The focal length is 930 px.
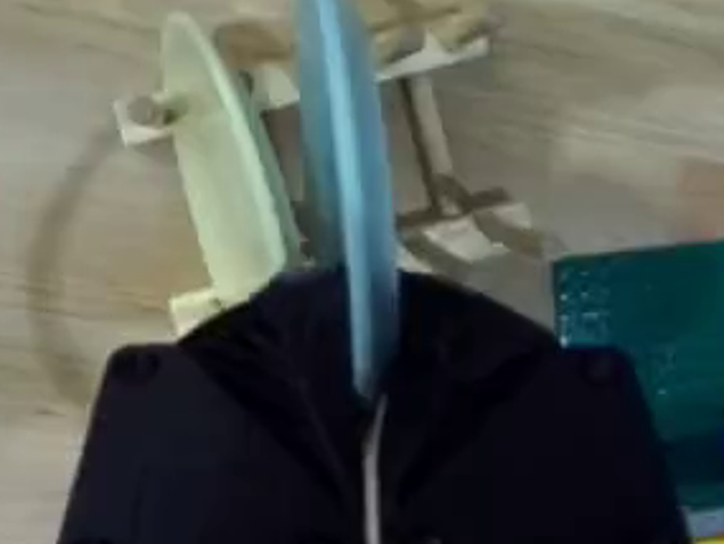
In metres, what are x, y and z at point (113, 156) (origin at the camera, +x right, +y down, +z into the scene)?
(-0.085, -0.039, 0.315)

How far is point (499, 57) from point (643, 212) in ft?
0.261

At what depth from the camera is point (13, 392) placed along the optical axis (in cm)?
31.9

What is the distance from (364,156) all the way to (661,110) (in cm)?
21.7

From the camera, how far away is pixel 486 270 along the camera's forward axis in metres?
0.340

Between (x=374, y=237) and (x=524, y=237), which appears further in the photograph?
(x=524, y=237)

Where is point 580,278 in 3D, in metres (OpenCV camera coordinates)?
(0.081, 0.002, 0.344)

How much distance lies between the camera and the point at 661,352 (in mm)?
350

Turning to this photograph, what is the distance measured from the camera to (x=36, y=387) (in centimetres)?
32.0

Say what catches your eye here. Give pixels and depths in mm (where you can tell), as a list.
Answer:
- pale blue plate (341, 166)
- dish rack (422, 138): 329 mm

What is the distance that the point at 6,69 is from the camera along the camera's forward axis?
30.6cm

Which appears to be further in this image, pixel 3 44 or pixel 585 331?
pixel 585 331

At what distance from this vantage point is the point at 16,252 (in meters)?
0.314

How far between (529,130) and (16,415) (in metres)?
0.206

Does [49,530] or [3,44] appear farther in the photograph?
[49,530]

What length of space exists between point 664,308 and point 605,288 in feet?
0.079

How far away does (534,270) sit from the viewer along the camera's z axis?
1.123 feet

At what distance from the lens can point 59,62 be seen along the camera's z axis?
1.012 feet
